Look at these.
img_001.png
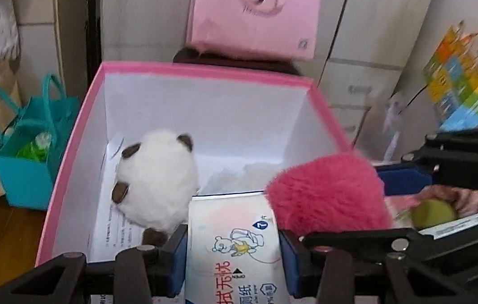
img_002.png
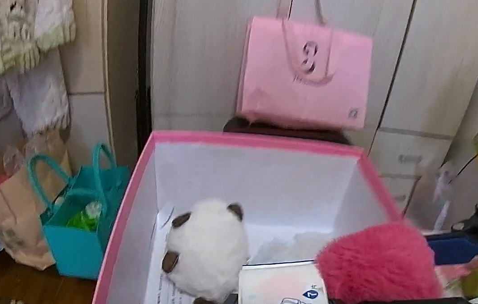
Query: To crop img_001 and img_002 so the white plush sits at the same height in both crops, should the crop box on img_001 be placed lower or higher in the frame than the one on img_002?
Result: Higher.
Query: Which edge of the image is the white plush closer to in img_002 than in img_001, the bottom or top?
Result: Bottom.
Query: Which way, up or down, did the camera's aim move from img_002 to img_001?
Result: Down.
